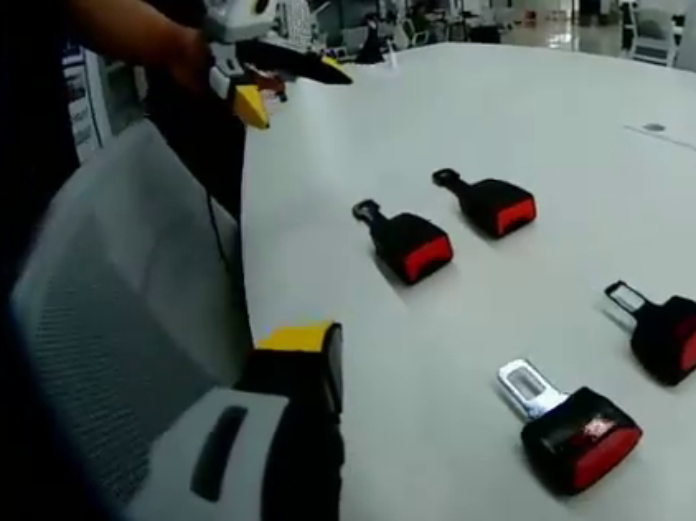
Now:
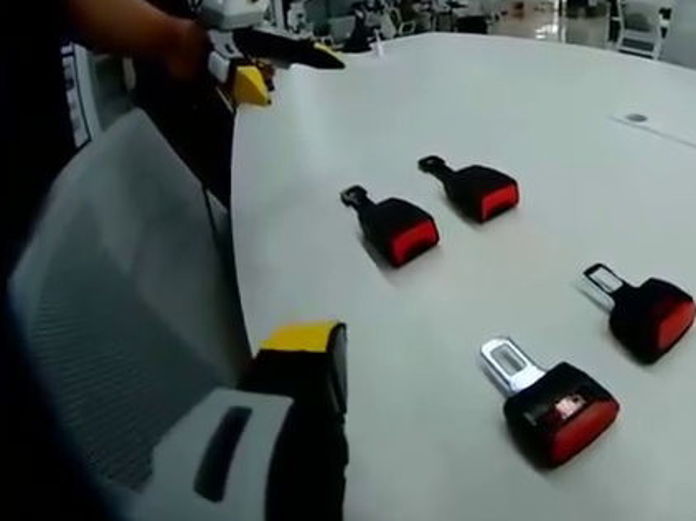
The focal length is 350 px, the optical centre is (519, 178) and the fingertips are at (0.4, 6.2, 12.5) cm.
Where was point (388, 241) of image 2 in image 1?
[401, 258]
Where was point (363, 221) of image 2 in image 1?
[375, 237]
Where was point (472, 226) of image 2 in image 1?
[488, 242]
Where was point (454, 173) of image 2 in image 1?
[469, 187]
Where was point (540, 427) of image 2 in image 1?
[560, 455]
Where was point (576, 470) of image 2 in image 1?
[596, 498]
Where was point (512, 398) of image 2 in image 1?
[530, 424]
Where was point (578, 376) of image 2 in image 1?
[599, 402]
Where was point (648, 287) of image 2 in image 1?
[672, 305]
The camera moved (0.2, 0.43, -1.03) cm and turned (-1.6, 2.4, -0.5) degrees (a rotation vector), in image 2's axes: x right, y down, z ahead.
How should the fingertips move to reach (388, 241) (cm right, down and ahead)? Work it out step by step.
Same point in image 1: (401, 258)
Lens distortion: small
Corrected for the turn = (401, 258) rotated by (1.6, -2.4, 0.5) degrees = (385, 248)
Shift in y = 248 - 241 = 7 px, too small to triangulate
Estimated depth: about 26.2 cm
Right of the camera: about -10.5 cm
Down from the camera: about 5.0 cm
Offset = (right, down, depth) - fingertips = (-10.5, 5.0, 26.2) - (0.4, 6.2, 12.5) = (-10.9, -1.2, 13.7) cm
Is that point where the fingertips would close? no
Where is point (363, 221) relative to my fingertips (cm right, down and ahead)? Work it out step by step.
Same point in image 1: (375, 237)
Lens distortion: small
Corrected for the turn = (375, 237) rotated by (1.6, -2.4, 0.5) degrees = (358, 227)
Shift in y = 227 - 221 = 6 px, too small to triangulate
Estimated depth: about 28.7 cm
Right of the camera: about -13.9 cm
Down from the camera: about 3.8 cm
Offset = (right, down, depth) - fingertips = (-13.9, 3.8, 28.7) - (0.4, 6.2, 12.5) = (-14.3, -2.4, 16.2) cm
Is that point where the fingertips would close? no
